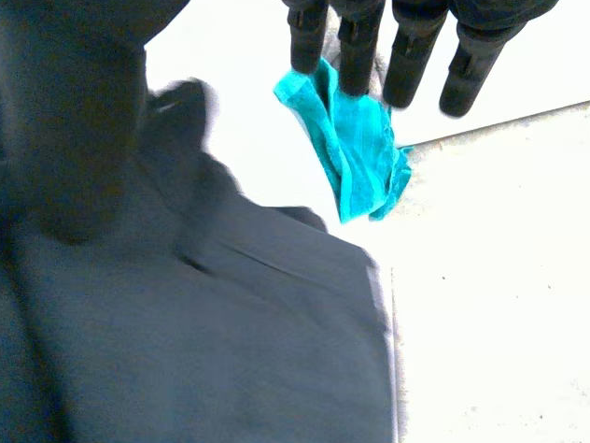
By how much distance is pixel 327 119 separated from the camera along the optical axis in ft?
1.347

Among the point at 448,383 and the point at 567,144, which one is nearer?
the point at 448,383

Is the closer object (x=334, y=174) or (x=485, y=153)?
(x=334, y=174)

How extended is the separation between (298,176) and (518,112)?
66.0cm

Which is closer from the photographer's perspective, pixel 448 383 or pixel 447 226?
pixel 448 383

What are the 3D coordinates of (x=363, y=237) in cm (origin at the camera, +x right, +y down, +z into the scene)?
(11.0, 2.6, 59.4)

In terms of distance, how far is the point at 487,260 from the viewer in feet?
2.221

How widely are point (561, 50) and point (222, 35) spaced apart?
0.703 m

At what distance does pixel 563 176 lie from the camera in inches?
27.61

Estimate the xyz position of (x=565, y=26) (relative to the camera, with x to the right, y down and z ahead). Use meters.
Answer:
(0.482, -0.347, 0.652)

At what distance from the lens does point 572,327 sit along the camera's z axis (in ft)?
1.846

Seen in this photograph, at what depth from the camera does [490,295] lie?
64.1 cm

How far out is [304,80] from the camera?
379mm

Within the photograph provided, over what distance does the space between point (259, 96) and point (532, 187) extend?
2.032 ft

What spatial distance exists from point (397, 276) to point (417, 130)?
356 mm

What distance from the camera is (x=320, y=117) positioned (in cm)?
40.4

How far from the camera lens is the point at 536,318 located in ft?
1.939
